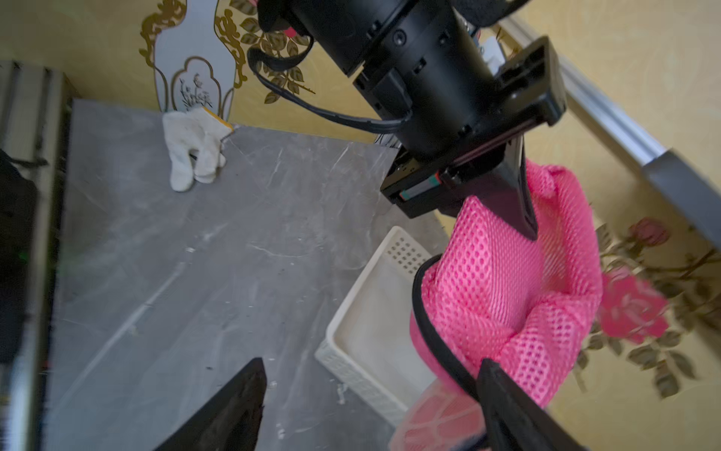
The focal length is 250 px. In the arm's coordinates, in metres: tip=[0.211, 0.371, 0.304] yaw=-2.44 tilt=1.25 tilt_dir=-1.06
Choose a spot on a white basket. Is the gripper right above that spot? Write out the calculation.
White basket: at (366, 351)
Going straight down, the gripper lands at: (236, 438)
Error right in the image ≈ 0.166 m
Error up in the image ≈ 0.115 m
Image right, in the arm's axes = (cos(yaw), sin(yaw)) = (cos(-2.44), sin(-2.44)) = (-0.764, -0.645)
Image up, in the arm's axes = (-sin(yaw), cos(yaw)) = (0.645, -0.764)
Move = error right * image right + error up * image up = 0.166 * (-0.764, -0.645) + 0.115 * (0.645, -0.764) = (-0.053, -0.195) m
Target = tip + move = (0.211, 0.371) + (-0.053, -0.195) = (0.158, 0.176) m
Distance to move = sqrt((-0.053)^2 + (-0.195)^2) = 0.202 m
Lined up (within 0.02 m)? 0.202 >= 0.02, so no
